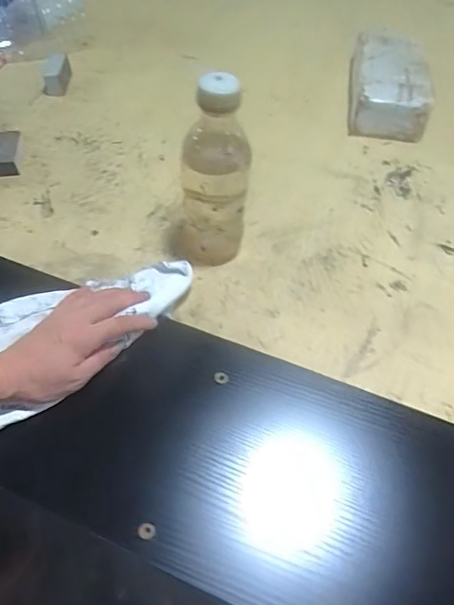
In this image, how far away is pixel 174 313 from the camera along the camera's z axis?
1.798ft

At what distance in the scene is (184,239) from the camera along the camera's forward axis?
0.62m

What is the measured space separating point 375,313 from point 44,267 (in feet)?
1.31

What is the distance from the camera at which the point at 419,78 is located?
71.2cm

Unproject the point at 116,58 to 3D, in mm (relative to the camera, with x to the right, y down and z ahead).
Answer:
(-214, -472, 931)

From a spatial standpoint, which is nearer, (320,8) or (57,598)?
(320,8)

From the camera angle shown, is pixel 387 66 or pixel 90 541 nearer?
pixel 387 66

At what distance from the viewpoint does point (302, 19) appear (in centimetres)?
98.3

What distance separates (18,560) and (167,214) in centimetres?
95.2

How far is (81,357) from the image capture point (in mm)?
453

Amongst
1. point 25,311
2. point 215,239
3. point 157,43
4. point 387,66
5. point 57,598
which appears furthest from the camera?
point 57,598

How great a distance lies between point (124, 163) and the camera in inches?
28.02

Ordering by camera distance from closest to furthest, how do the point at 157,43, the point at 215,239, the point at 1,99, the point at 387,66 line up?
the point at 215,239 → the point at 387,66 → the point at 1,99 → the point at 157,43

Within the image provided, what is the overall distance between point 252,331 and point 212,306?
56mm

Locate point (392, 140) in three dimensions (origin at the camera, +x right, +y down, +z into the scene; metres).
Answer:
(0.251, -0.245, 0.728)

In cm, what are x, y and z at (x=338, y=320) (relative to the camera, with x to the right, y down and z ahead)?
(12.4, 2.0, 53.8)

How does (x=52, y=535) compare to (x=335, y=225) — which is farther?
(x=52, y=535)

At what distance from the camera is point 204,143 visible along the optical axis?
48.3 centimetres

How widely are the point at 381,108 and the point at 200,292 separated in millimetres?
396

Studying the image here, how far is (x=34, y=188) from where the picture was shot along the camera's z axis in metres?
0.68

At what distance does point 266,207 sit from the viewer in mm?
647

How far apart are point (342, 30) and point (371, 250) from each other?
0.60 m

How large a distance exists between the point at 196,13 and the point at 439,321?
82.8cm
